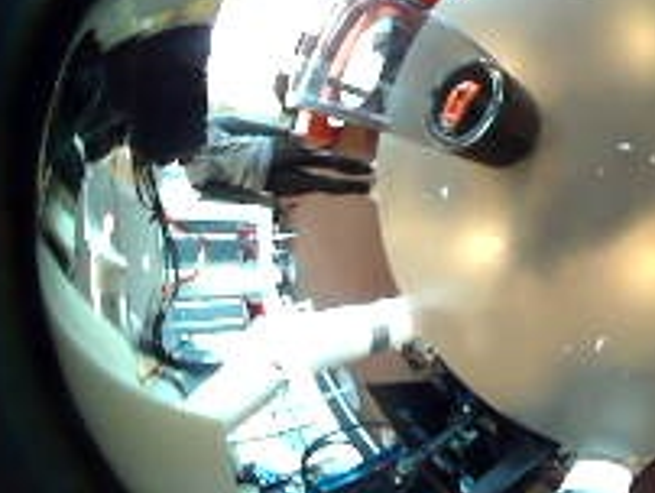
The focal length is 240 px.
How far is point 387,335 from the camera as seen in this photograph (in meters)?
0.45

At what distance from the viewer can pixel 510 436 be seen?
297 millimetres

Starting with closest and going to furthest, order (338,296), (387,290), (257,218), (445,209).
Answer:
(445,209) < (387,290) < (338,296) < (257,218)

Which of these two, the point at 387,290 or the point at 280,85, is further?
the point at 280,85

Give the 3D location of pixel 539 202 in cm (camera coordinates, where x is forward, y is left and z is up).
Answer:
(19.3, -22.5, 4.6)

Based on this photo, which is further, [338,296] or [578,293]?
[338,296]

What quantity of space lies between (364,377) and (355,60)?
290.0 cm

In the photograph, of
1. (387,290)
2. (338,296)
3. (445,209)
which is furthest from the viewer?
(338,296)

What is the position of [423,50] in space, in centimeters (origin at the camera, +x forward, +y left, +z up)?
(13.7, -5.1, 14.2)

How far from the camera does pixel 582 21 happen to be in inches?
3.89

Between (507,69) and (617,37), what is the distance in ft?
0.53

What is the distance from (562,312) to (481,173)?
8.43 inches

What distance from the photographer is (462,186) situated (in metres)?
0.31

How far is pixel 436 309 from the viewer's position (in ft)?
1.24

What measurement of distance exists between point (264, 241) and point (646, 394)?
5958 mm

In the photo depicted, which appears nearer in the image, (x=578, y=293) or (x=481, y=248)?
(x=578, y=293)

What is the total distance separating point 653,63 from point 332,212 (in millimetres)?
3052

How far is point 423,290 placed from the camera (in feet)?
1.34

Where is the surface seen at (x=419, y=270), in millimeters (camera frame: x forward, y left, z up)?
(414, -156, -45)

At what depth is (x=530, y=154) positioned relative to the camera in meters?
0.20

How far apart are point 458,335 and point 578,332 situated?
192 mm

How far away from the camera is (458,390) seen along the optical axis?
0.44 meters

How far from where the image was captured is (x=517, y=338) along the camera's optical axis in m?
0.23
